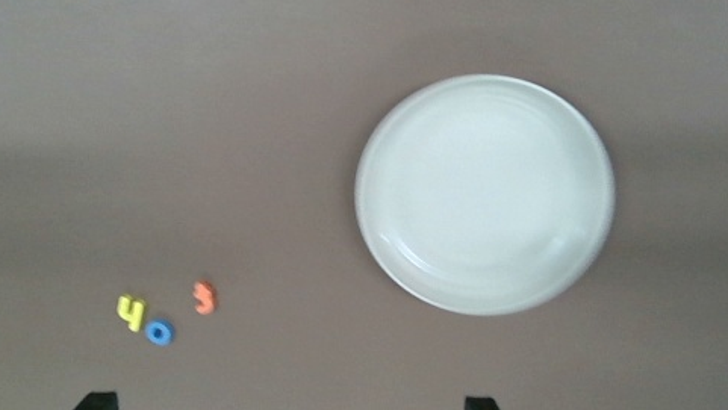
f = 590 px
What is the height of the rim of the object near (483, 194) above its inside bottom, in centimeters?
1.6 centimetres
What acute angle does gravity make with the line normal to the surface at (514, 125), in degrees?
12°
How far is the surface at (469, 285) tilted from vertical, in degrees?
70°
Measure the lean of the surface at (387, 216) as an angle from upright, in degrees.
67°
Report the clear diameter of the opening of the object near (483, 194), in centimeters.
19.0 centimetres
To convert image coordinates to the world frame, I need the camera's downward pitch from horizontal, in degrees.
72°
